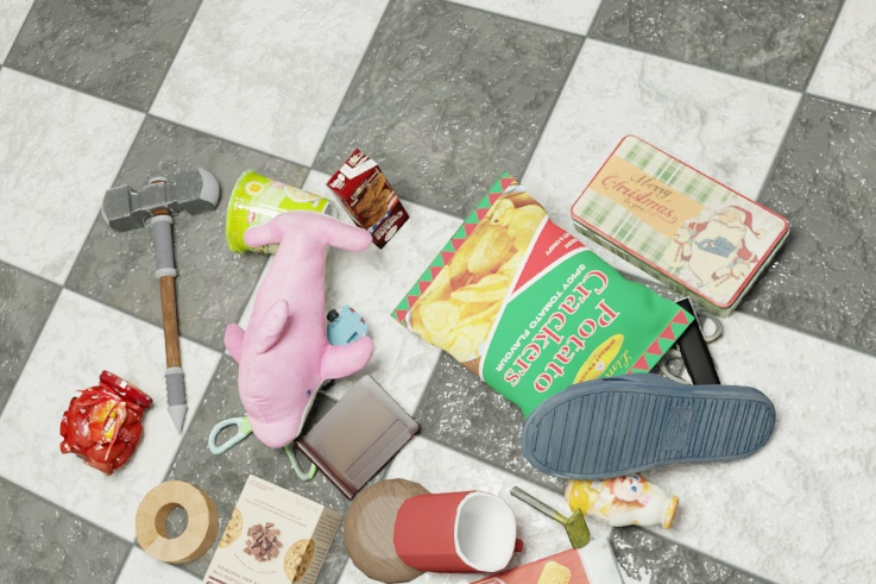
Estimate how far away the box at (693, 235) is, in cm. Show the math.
Edge pixels: (597, 169), (764, 271)
Actual span parallel to the image plane ≈ 20.7 cm
Span in pixels = √((764 - 597)² + (271 - 169)²) = 196 px
Focal length ≈ 1090 px
Distance = focal length × actual span / span in pixels = 1090 × 20.7 / 196 = 115.1 cm
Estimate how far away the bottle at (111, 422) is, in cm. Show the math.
Edge pixels: (125, 380), (85, 463)
Actual span parallel to the image plane ≈ 10.7 cm
Span in pixels = √((125 - 85)² + (463 - 380)²) = 92 px
Distance = focal length × actual span / span in pixels = 1090 × 10.7 / 92 = 126.8 cm
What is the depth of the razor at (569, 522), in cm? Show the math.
Edge pixels: (515, 486), (585, 546)
Actual span parallel to the image plane ≈ 9.5 cm
Span in pixels = √((585 - 515)² + (546 - 486)²) = 92 px
Distance = focal length × actual span / span in pixels = 1090 × 9.5 / 92 = 112.6 cm
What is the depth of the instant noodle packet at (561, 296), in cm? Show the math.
Edge pixels: (461, 225), (651, 369)
Actual span parallel to the image plane ≈ 25.2 cm
Span in pixels = √((651 - 461)² + (369 - 225)²) = 238 px
Distance = focal length × actual span / span in pixels = 1090 × 25.2 / 238 = 115.4 cm
